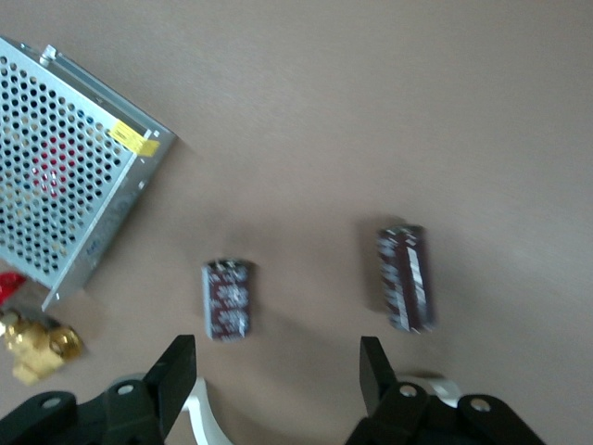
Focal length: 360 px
Q: Reading the camera's view from left to right, is the gripper reached before the small brass fitting at 36,345?
a. no b. yes
A: a
Q: Is the pixel column number of the small brass fitting at 36,345 lower than that of the image's centre column?
a. no b. yes
A: b
